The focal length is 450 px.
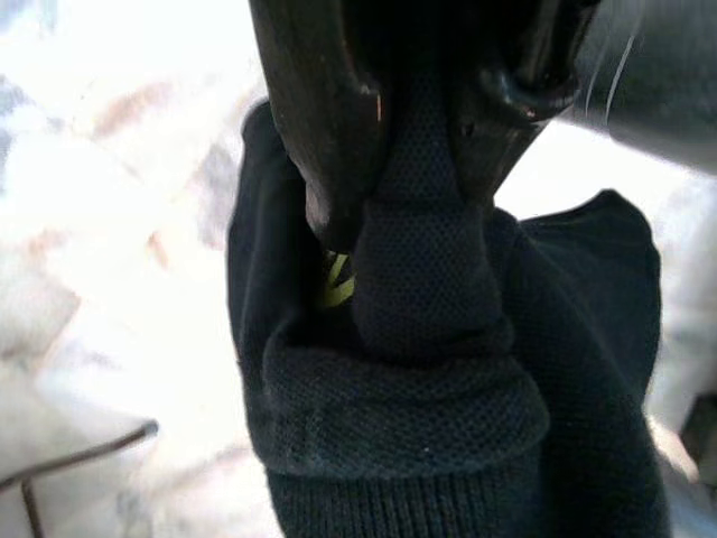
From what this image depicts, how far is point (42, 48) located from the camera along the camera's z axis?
0.67 metres

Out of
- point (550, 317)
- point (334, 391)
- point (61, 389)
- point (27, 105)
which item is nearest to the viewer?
point (334, 391)

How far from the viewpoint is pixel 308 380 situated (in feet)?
0.21

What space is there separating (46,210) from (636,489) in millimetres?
911

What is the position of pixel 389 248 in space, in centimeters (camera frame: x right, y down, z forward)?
(0.4, -0.4, 6.0)

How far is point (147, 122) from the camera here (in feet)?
2.35

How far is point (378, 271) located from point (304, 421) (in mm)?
23

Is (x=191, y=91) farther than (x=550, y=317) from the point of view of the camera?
Yes

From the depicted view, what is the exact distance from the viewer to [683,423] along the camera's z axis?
1.02 metres

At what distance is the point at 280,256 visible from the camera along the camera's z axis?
93mm

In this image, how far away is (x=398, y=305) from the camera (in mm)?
60

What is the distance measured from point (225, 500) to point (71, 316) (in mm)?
549

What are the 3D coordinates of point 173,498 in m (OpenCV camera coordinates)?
(-0.428, 0.513, 1.034)

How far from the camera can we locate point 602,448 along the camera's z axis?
3.11 inches

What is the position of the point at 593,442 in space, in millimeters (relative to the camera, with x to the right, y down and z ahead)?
(42, 29, 79)

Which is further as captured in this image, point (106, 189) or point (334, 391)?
point (106, 189)

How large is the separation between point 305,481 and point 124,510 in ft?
4.03

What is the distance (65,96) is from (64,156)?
0.307ft

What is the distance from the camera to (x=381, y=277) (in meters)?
0.06

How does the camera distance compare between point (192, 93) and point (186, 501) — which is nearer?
point (192, 93)

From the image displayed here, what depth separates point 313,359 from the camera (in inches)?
2.59

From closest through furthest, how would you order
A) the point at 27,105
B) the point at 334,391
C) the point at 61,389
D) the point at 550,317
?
1. the point at 334,391
2. the point at 550,317
3. the point at 27,105
4. the point at 61,389

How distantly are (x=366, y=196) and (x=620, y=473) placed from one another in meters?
0.07
